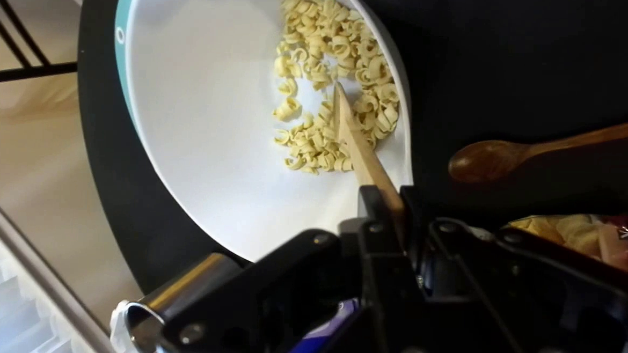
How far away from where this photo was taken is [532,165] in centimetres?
35.9

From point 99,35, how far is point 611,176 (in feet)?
2.38

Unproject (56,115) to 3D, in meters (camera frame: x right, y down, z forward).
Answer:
(-0.848, -0.203, 1.316)

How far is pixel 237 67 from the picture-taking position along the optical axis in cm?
44.9

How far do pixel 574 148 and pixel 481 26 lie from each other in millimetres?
133

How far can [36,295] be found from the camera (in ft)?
2.86

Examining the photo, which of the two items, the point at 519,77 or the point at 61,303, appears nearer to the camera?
the point at 519,77

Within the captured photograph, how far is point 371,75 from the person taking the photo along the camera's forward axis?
1.242ft

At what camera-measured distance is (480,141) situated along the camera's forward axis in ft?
1.18

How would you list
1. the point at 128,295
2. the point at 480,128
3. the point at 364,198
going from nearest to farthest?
the point at 364,198
the point at 480,128
the point at 128,295

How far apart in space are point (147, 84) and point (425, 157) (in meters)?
0.29

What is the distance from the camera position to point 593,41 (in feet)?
1.00

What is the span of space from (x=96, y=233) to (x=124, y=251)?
0.663ft

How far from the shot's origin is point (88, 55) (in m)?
0.69

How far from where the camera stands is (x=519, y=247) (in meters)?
0.11

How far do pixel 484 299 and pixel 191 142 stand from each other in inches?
15.46

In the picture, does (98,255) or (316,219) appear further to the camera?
(98,255)

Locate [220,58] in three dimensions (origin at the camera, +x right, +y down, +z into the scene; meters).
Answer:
(-0.101, -0.129, 0.431)

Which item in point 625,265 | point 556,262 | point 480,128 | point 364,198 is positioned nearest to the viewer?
point 556,262

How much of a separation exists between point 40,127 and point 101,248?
1.710 ft

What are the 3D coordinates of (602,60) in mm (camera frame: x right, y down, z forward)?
(226, -91, 304)

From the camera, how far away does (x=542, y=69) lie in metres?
0.33

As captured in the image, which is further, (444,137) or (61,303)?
(61,303)
